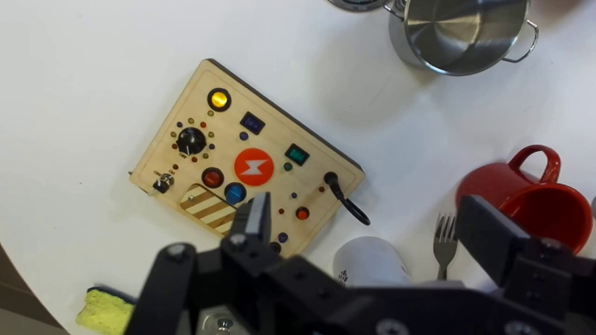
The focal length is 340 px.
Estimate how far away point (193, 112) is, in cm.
32.7
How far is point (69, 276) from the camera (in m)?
0.420
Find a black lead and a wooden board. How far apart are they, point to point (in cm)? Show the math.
Black lead: pixel (342, 197), depth ~ 31.5 cm
Wooden board: pixel (276, 139), depth ~ 33.4 cm
Gap across the image ~ 8.3 cm
Depth gap = 33.4 - 31.5 = 1.9 cm
Total distance = sqrt(gap across the image**2 + depth gap**2) = sqrt(8.3**2 + 1.9**2) = 8.5 cm
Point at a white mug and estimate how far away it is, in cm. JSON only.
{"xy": [367, 263], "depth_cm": 33.5}
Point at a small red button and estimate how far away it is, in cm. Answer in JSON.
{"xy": [302, 213], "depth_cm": 34.9}
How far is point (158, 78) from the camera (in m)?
0.345
